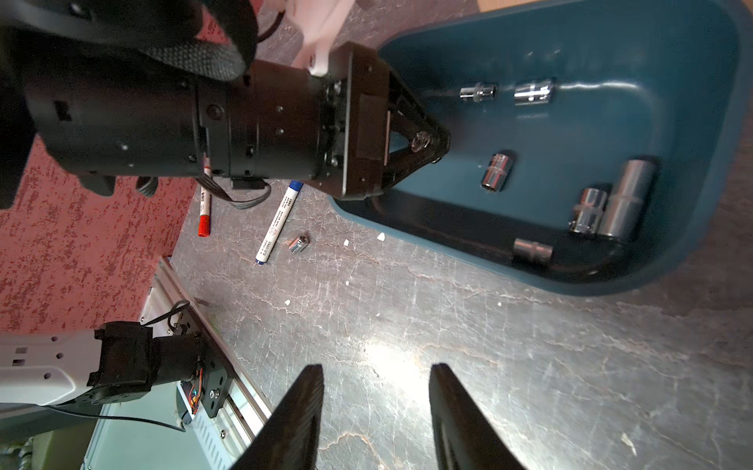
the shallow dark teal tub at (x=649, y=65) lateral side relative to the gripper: Right
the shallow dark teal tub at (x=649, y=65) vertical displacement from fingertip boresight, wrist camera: 101 mm up
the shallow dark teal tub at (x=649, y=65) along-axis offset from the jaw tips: 134 mm
